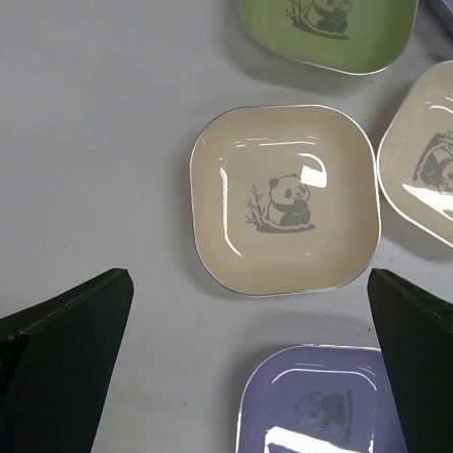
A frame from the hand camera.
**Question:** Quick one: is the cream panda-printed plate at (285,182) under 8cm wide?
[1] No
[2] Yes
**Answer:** [1]

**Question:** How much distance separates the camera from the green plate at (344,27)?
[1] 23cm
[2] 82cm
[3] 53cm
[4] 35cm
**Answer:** [4]

